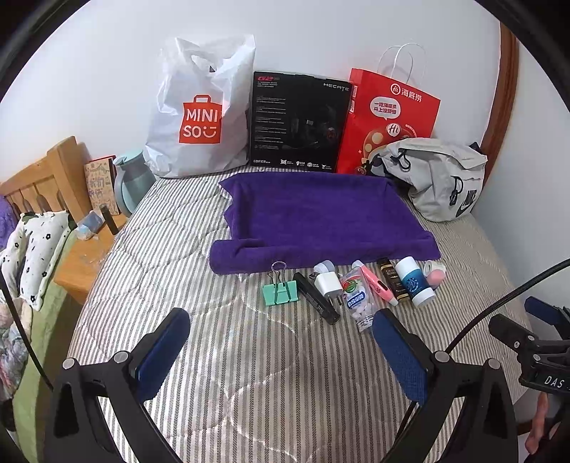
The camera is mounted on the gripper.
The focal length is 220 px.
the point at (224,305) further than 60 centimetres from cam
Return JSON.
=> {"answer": false}
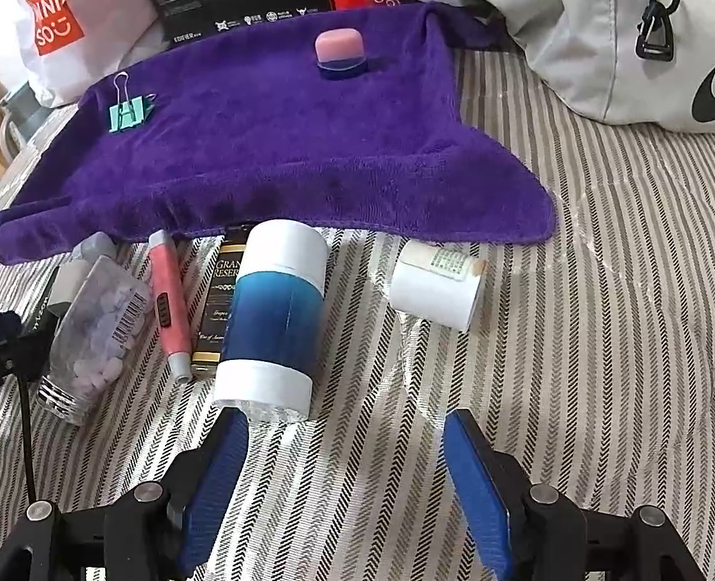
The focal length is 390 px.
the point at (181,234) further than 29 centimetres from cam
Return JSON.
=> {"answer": false}
